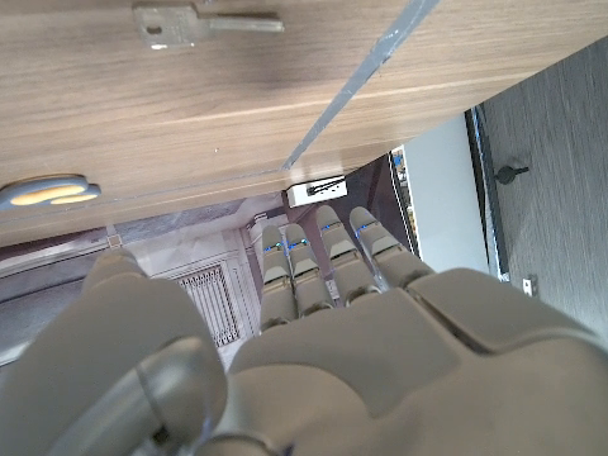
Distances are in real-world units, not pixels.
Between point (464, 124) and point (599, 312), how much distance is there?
3.604ft

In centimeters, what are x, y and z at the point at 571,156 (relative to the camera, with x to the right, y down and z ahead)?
(121.5, -29.9, 144.1)

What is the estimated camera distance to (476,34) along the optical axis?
21.8cm

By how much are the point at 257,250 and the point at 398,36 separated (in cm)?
61.6

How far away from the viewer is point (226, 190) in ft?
1.88

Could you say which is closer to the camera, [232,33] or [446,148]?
[232,33]

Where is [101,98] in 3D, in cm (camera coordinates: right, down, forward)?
(-12.6, -7.4, 16.5)

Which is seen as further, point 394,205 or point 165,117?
point 394,205

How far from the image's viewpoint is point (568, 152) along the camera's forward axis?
4.757 ft

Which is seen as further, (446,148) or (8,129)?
(446,148)

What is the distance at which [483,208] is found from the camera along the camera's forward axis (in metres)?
1.82

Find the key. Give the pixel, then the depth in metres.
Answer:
[203,22], 0.132 metres

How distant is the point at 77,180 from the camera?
10.66 inches

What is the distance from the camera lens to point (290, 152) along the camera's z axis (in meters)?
0.40

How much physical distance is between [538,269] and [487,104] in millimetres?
904

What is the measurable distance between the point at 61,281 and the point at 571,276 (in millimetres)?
2182

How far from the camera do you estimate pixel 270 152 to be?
37.5 cm

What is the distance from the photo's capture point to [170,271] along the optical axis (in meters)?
0.68
